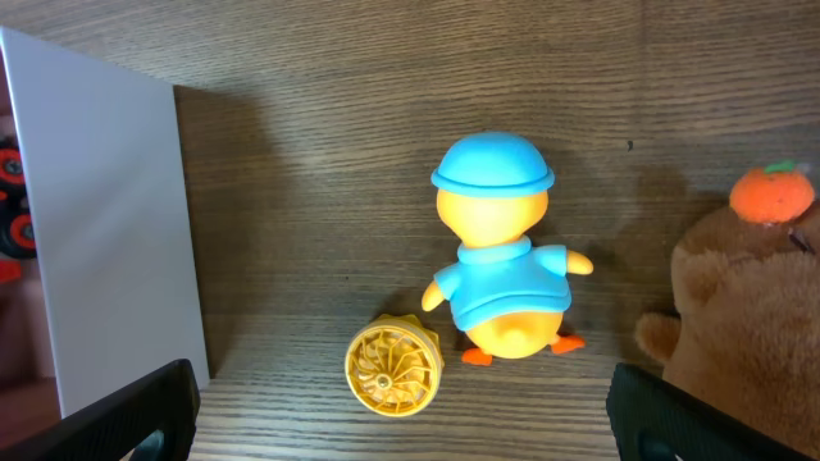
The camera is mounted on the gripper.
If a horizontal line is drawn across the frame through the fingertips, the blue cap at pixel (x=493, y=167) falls above it.
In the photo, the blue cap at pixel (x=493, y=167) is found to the right of the gripper.
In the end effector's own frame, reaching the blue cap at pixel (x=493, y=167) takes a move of 3.6 cm to the right, 2.3 cm up and 9.7 cm forward.
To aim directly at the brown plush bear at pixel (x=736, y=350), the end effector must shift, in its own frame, down.
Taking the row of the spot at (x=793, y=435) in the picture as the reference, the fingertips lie above it.
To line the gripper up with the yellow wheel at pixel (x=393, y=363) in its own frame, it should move 0.7 cm to the left and 8.0 cm down.
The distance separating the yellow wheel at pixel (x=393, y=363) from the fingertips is 12.3 cm.
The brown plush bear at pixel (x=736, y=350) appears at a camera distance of 14.6 cm.
